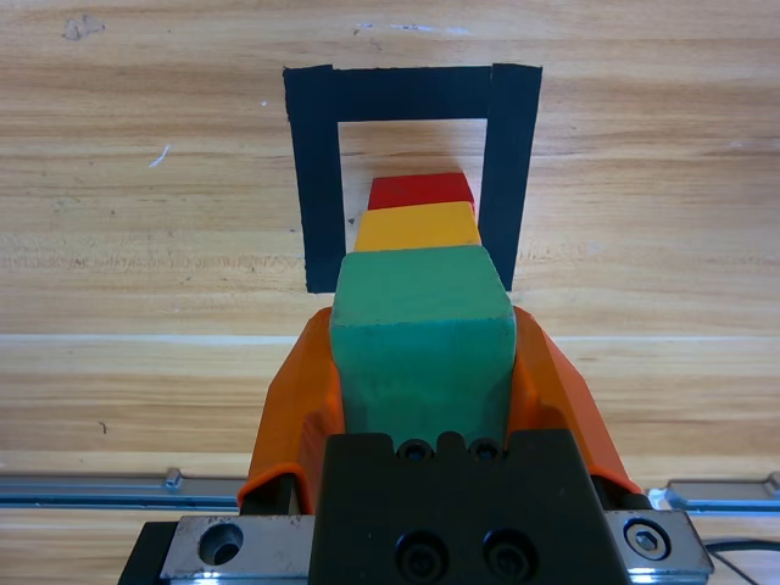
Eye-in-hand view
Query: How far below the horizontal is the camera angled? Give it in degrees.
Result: 60
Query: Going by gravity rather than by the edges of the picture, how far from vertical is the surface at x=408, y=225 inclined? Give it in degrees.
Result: 2
